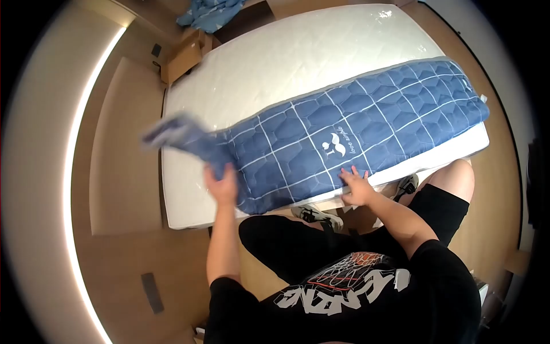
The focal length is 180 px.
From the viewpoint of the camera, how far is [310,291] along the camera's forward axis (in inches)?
10.78

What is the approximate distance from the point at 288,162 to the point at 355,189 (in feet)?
0.892

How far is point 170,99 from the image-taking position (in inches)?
39.53

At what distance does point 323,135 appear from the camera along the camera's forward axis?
2.025 ft

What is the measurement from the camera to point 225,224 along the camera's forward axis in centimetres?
42.2

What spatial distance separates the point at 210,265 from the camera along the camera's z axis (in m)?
0.386

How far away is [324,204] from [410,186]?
1.514 feet

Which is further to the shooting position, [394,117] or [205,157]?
[394,117]

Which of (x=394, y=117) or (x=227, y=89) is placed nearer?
(x=394, y=117)

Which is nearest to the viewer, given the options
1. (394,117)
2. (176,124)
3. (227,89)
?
(176,124)

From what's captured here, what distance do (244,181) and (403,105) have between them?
732 mm

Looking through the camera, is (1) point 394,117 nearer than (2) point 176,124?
No

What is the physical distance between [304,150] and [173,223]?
81.4cm

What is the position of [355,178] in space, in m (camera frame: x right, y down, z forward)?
(0.278, -0.015, 0.529)

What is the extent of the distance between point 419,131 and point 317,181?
46.9cm

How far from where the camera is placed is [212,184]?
42.0 centimetres

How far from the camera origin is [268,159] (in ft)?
2.259

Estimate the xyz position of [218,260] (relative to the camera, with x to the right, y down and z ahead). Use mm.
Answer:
(-126, 189, 389)

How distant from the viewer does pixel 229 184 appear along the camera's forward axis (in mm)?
424

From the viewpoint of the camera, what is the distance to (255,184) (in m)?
0.701

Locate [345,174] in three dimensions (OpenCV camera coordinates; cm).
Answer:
(25.0, -3.0, 54.6)

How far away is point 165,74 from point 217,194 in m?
1.146

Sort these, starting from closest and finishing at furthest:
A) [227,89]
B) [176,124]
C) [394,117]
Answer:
1. [176,124]
2. [394,117]
3. [227,89]
